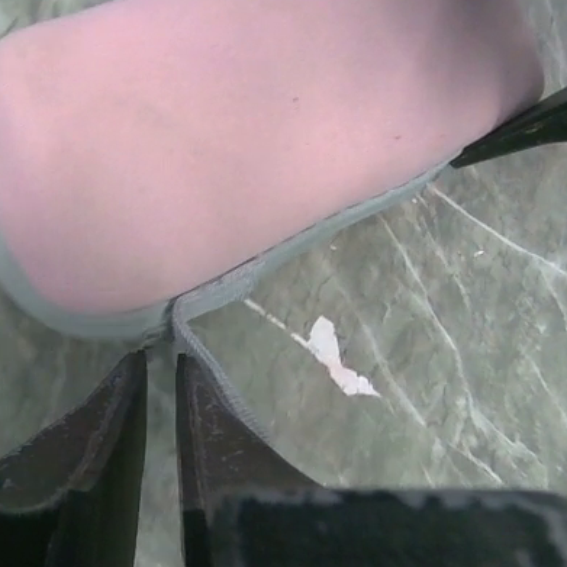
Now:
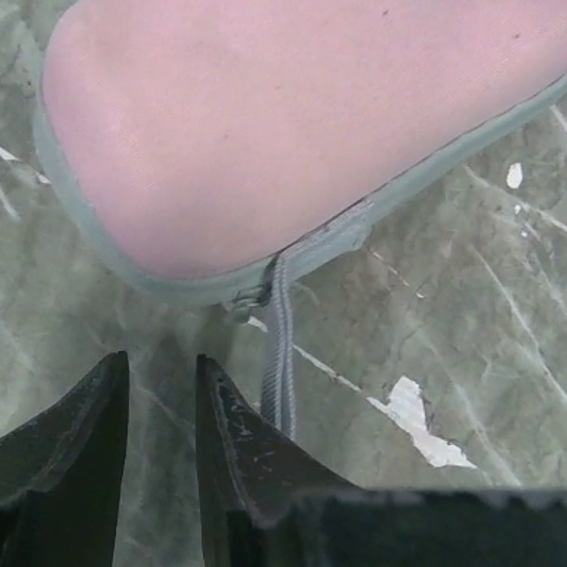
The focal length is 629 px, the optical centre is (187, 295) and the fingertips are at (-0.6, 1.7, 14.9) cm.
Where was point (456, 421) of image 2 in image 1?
[363, 355]
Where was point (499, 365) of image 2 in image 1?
[397, 309]
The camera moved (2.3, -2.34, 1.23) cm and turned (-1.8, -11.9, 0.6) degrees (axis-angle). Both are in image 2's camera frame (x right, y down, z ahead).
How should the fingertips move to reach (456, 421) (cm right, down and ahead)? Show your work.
Match in image 1: (363, 355)
Lens distortion: small
Corrected for the turn = (363, 355) rotated by (1.8, 11.9, -0.6) degrees = (515, 337)
Parallax in y = 337 - 421 = -84 px
Pixels from centre = 337 - 295 = 42 px
Depth = (focal length * move down - pixels from centre * move ahead) / parallax = (629 * (-2.34) - 42 * 1.23) / (-84) = (-1471.86 - 51.66) / (-84) = -1523.52 / (-84) = 18.1 cm
Right of the camera = (x - centre x) * depth / focal length = (456 - 187) * 18.1 / 629 = 7.7 cm
Down from the camera = (y - centre y) * depth / focal length = (421 - 295) * 18.1 / 629 = 3.6 cm
Offset = (right, down, depth) - fingertips = (7.7, 3.6, 18.1) - (-0.6, 1.7, 14.9) = (8.3, 1.9, 3.2) cm
Between the fingers? no
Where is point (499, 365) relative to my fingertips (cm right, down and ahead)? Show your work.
Match in image 1: (397, 309)
Lens distortion: small
Corrected for the turn = (397, 309) rotated by (1.8, 11.9, -0.6) degrees = (555, 286)
Parallax in y = 286 - 365 = -79 px
Pixels from centre = 286 - 295 = -9 px
Depth = (focal length * move down - pixels from centre * move ahead) / parallax = (629 * (-2.34) - (-9) * 1.23) / (-79) = (-1471.86 - (-11.07)) / (-79) = -1460.79 / (-79) = 18.5 cm
Right of the camera = (x - centre x) * depth / focal length = (499 - 187) * 18.5 / 629 = 9.2 cm
Down from the camera = (y - centre y) * depth / focal length = (365 - 295) * 18.5 / 629 = 2.1 cm
Offset = (right, down, depth) - fingertips = (9.2, 2.1, 18.5) - (-0.6, 1.7, 14.9) = (9.8, 0.4, 3.6) cm
Between the fingers? no
